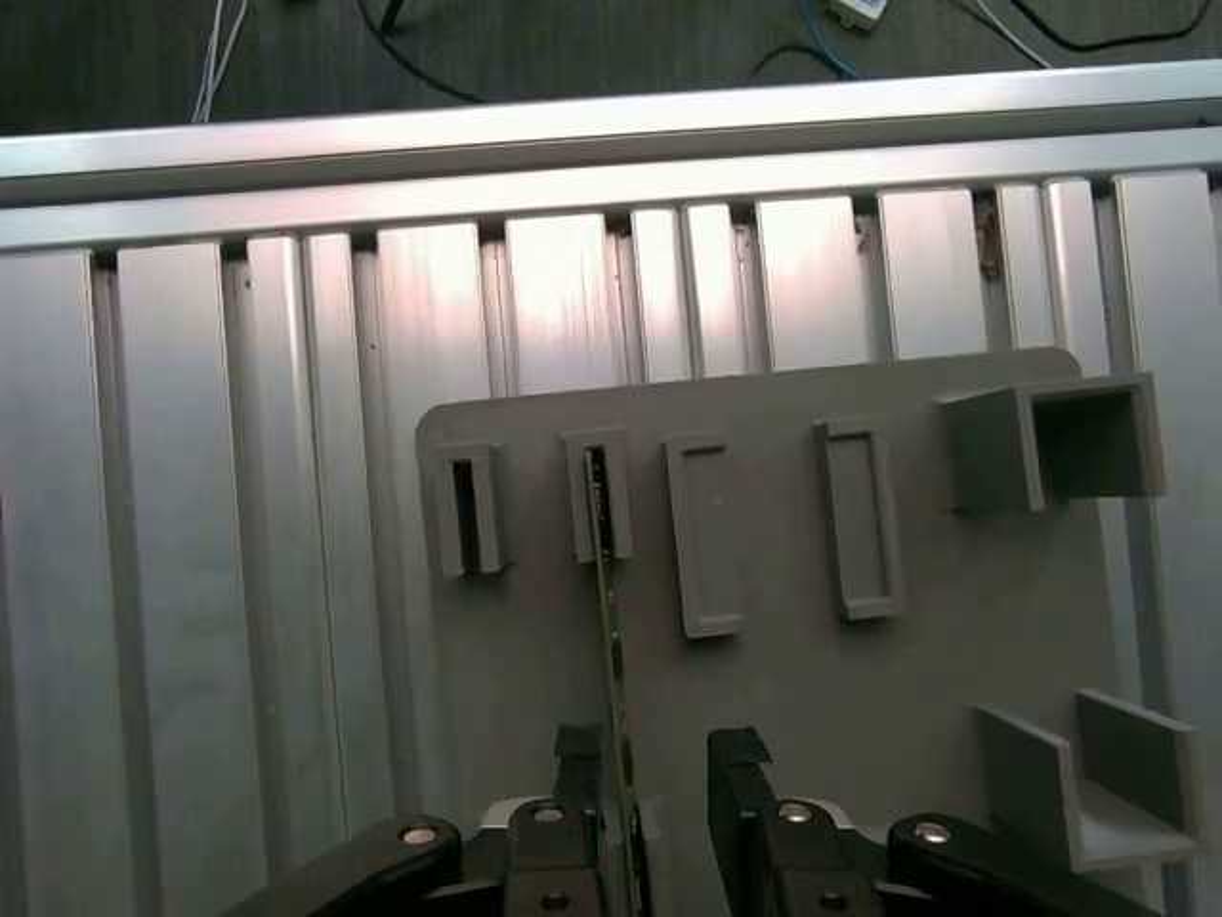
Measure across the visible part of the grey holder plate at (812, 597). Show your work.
Physical size ≈ 20.5 cm
Edge pixels: (443, 672), (1108, 608)
Size in the image = √((1108 − 443)² + (672 − 608)²) = 668 px
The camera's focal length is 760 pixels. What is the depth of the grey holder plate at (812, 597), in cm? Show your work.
Depth = focal length × physical size / size in the image = 760 × 20.5 / 668 = 23.3 cm
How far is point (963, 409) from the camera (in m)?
0.220
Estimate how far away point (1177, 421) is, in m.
0.243
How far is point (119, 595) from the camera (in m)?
0.228
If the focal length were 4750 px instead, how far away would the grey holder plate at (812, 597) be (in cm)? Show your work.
Depth = focal length × physical size / size in the image = 4750 × 20.5 / 668 = 145.8 cm
